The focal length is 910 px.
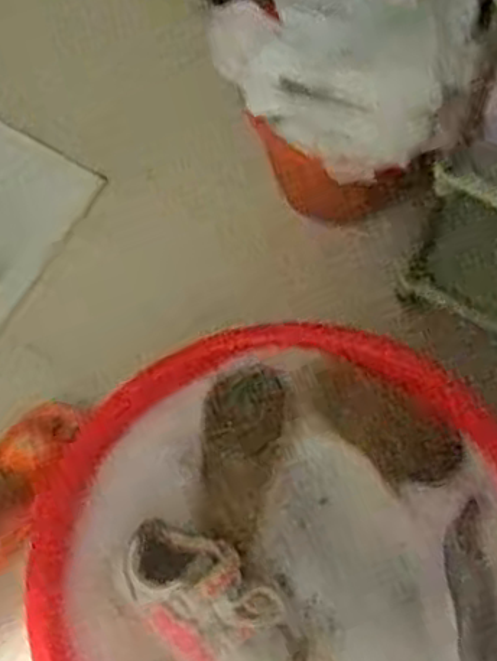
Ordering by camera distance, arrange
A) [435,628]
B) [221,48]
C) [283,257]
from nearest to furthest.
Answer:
[435,628]
[221,48]
[283,257]

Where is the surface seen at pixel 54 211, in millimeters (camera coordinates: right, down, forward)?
(-293, -178, 1391)

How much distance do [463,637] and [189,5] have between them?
36.54 inches

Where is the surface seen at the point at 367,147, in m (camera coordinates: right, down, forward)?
(0.134, -0.203, 1.037)

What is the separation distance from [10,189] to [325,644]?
829 mm

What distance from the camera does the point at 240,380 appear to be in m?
1.060

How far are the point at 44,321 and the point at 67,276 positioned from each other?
0.076m

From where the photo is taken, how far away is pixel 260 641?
0.995 m

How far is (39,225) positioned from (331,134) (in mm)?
533

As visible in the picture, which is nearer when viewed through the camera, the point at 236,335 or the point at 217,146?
the point at 236,335

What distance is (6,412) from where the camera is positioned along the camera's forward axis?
137.8cm

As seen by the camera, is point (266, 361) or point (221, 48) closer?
point (266, 361)

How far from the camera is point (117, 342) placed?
1.374 m

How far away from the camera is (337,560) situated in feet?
3.350

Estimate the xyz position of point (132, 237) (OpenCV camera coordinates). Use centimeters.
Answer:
(-17.3, -13.7, 137.3)

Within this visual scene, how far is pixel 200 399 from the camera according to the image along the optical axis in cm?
106.7

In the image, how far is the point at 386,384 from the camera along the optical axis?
1031 mm

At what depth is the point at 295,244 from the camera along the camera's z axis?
1.332m

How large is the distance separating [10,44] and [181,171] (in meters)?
0.329

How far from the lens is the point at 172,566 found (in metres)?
0.965

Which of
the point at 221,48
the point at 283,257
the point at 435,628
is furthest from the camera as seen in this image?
the point at 283,257

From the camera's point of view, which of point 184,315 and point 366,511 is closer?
point 366,511

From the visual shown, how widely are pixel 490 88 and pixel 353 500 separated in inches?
18.19
